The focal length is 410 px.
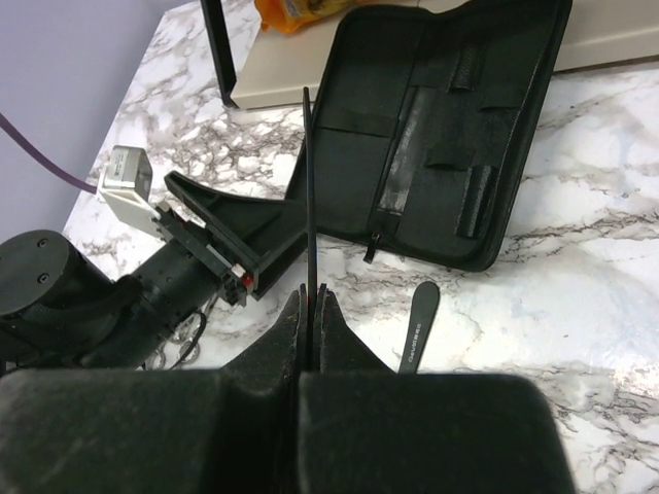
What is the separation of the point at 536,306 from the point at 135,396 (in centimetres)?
29.7

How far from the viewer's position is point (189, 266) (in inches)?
11.90

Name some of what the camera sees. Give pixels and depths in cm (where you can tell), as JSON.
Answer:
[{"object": "slim comb", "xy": [311, 197]}, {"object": "pouch", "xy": [432, 135], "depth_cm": 33.9}, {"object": "wider comb", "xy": [417, 329], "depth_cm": 31.5}]

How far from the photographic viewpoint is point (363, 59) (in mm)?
387

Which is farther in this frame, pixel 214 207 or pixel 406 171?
pixel 406 171

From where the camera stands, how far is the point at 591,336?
10.21 inches

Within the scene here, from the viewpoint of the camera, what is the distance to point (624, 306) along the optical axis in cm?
25.6

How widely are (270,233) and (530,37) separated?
0.244 metres

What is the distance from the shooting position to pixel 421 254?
1.054ft

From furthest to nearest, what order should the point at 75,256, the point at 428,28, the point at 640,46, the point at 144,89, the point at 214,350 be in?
the point at 144,89
the point at 214,350
the point at 428,28
the point at 640,46
the point at 75,256

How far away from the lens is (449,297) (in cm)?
31.4

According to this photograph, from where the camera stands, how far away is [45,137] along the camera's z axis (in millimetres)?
665

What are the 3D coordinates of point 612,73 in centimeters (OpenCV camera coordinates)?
(21.8, -13.7, 31.1)

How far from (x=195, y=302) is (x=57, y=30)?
643mm

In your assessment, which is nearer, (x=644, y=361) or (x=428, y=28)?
(x=644, y=361)

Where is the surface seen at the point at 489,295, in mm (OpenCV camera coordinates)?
(117, 35, 300)

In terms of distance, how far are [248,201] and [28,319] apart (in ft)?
0.525

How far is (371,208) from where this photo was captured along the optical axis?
364 mm
